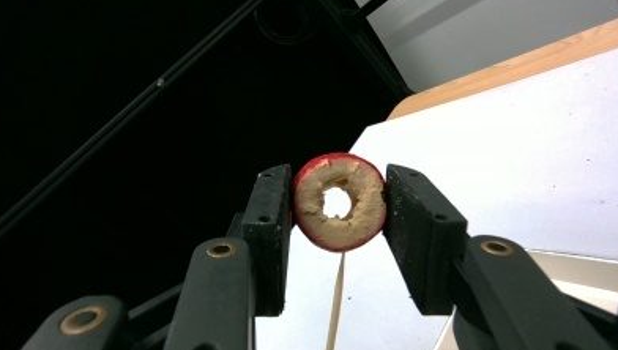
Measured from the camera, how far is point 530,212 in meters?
0.24

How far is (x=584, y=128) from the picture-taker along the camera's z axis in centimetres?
26.0

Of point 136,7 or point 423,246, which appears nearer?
point 423,246

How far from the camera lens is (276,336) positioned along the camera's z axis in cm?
35.7

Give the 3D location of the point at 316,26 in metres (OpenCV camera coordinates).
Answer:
(0.029, -0.602, 1.374)

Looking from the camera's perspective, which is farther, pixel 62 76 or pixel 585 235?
pixel 62 76

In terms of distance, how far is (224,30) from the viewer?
1.20 m

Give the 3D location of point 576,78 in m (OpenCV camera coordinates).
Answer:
(0.242, -0.088, 0.306)

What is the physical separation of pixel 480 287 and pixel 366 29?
63.79 inches

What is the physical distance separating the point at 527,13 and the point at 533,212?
1.33m

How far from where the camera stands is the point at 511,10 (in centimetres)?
125.1

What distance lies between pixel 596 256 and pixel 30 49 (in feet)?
4.17

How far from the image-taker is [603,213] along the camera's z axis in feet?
0.67

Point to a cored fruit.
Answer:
(339, 201)

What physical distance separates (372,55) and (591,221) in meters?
1.33

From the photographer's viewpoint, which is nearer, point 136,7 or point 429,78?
point 136,7

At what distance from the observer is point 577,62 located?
1.045ft

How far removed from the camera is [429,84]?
5.409ft
